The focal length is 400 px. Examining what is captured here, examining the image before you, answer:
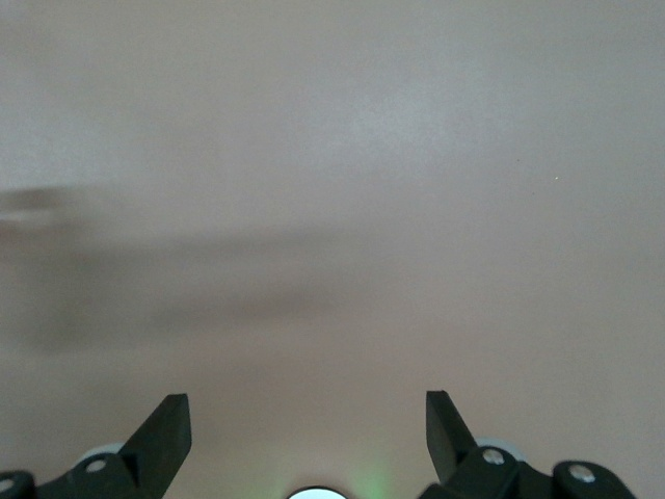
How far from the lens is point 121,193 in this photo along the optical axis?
24.20 inches

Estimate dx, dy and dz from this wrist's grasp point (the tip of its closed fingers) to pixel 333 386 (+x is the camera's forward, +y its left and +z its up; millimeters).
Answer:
(508, -7, -166)

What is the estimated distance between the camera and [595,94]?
0.578 m

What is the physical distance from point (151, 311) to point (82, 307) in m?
0.113

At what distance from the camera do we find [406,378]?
26.28 inches

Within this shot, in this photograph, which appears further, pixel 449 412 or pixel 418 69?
pixel 418 69

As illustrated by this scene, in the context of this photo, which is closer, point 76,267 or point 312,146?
point 312,146

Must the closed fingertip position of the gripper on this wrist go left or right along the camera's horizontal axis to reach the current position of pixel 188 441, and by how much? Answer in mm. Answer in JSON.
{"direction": "left", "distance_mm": 45}

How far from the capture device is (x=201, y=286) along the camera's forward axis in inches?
25.27

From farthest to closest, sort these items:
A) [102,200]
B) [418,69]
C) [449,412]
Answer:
[102,200], [418,69], [449,412]

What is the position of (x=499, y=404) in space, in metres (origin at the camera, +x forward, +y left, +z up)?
(0.674, -0.277, -0.260)

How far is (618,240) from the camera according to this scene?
0.618m

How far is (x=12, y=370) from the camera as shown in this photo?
0.673 m

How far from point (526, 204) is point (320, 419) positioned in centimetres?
48.4

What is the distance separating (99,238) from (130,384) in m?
0.251

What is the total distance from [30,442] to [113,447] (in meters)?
0.141

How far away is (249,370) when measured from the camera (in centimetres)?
66.8

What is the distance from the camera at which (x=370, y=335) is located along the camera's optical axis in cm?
65.4

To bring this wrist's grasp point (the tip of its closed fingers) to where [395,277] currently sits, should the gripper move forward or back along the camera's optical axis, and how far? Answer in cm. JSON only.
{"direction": "forward", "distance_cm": 47.1}

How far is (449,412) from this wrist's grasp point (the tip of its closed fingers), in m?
0.060

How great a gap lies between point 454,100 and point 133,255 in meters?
0.544

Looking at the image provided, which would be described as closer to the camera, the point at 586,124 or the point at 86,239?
the point at 586,124

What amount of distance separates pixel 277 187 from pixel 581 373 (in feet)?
1.907

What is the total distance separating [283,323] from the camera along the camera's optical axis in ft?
2.140

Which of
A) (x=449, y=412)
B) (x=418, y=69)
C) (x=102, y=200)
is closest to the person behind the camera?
(x=449, y=412)

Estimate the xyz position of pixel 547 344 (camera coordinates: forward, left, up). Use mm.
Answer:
(653, -346, -153)

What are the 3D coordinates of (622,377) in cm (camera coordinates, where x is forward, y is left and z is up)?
(66.2, -47.8, -21.1)
